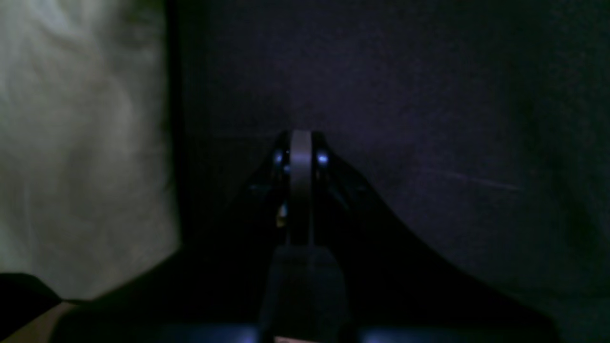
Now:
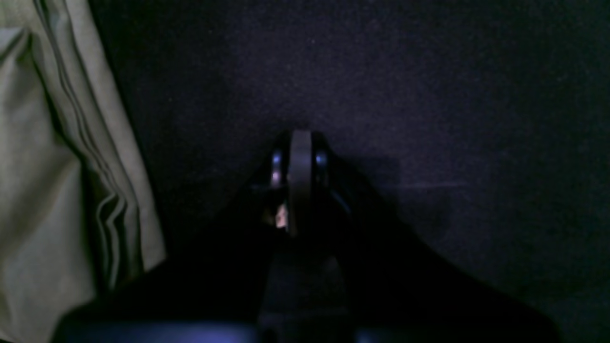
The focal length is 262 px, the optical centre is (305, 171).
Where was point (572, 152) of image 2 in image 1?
[607, 183]
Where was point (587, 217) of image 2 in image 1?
[604, 239]
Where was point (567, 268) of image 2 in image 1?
[578, 279]
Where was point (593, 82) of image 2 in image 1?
out of view
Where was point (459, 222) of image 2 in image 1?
[505, 220]
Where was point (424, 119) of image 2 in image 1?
[503, 128]
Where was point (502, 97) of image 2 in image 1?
[568, 126]
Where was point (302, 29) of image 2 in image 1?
[429, 29]
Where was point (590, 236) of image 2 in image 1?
[602, 255]
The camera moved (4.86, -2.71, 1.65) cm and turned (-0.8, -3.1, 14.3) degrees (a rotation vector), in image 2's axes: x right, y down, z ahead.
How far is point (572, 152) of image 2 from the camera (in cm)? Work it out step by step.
In image 1: (607, 183)
Lens distortion: too large to triangulate
Estimated depth ≈ 10.6 cm
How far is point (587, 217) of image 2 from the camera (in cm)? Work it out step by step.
In image 1: (604, 239)
Lens distortion: too large to triangulate
Estimated depth ≈ 11.1 cm
